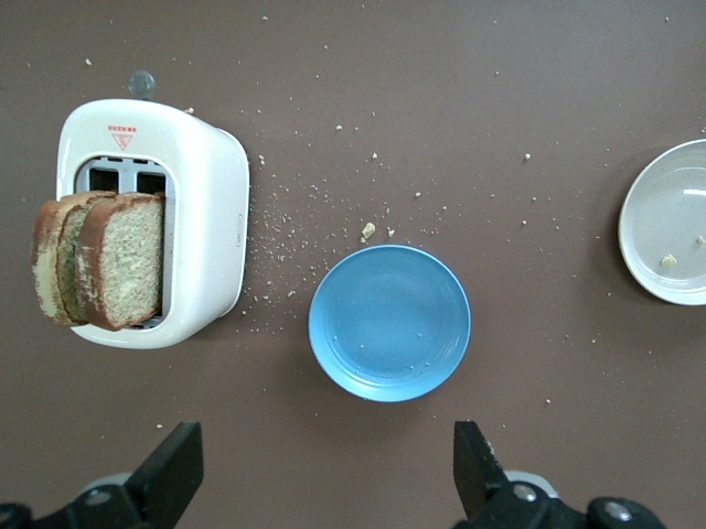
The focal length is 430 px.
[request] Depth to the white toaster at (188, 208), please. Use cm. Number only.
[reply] 37.0
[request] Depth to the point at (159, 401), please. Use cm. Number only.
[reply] 56.3
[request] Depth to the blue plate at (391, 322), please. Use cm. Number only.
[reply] 54.1
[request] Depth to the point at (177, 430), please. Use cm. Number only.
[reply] 13.9
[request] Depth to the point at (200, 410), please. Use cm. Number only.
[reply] 56.4
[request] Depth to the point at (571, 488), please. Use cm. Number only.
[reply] 57.7
